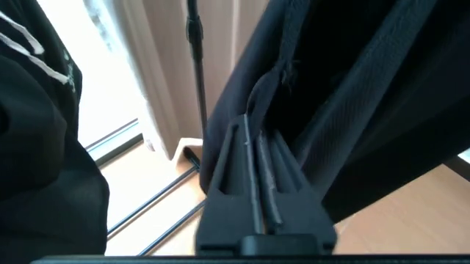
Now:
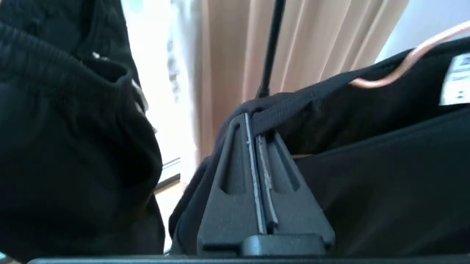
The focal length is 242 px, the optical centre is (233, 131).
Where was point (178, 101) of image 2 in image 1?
[111, 48]
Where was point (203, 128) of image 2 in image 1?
[148, 79]
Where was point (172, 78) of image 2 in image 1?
[95, 21]
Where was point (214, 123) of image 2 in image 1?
[164, 73]
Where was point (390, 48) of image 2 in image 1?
out of view
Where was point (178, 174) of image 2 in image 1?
[140, 135]
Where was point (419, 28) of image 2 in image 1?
out of view
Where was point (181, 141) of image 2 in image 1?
[130, 96]
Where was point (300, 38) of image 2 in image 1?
out of view
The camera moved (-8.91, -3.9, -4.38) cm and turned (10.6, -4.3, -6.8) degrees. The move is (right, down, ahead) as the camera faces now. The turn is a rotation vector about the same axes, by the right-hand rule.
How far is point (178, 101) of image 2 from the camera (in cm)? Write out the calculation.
Match in image 1: (111, 48)
Lens distortion: small
Without the rotation = (111, 48) rotated by (-10.6, 4.3, 6.8) degrees = (145, 86)
Shift in x = 145 - 178 = -33 px
Pixels from centre = 145 - 233 = -88 px
Depth = (focal length * move right - pixels from centre * move ahead) / shift = (242 * (-8.91) - (-88) * (-4.38)) / (-33) = (-2156.22 - 385.44) / (-33) = -2541.66 / (-33) = 77.0 cm
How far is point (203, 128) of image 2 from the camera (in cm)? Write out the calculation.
Match in image 1: (148, 79)
Lens distortion: small
Without the rotation = (148, 79) rotated by (-10.6, 4.3, 6.8) degrees = (174, 117)
Shift in x = 174 - 203 = -29 px
Pixels from centre = 174 - 233 = -59 px
Depth = (focal length * move right - pixels from centre * move ahead) / shift = (242 * (-8.91) - (-59) * (-4.38)) / (-29) = (-2156.22 - 258.42) / (-29) = -2414.64 / (-29) = 83.3 cm
